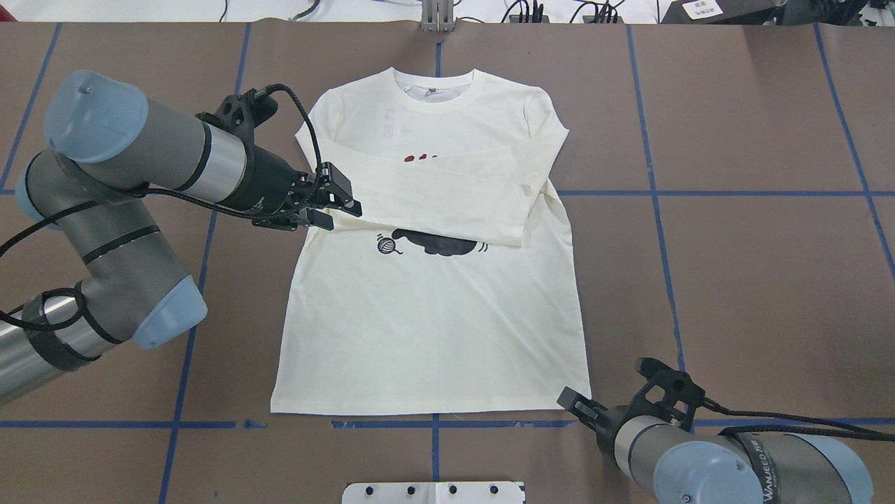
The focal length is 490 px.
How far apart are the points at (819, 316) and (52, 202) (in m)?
1.07
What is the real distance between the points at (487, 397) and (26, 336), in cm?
56.8
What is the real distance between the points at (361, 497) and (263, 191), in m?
0.46
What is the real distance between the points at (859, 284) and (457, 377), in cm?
72.0
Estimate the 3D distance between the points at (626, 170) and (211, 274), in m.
0.77
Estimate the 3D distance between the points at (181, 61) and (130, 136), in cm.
71.1
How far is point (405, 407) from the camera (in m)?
0.76
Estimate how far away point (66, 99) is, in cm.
39.4
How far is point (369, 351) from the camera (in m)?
0.79
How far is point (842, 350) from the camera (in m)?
0.81
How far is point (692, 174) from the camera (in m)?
0.92
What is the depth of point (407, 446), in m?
0.75
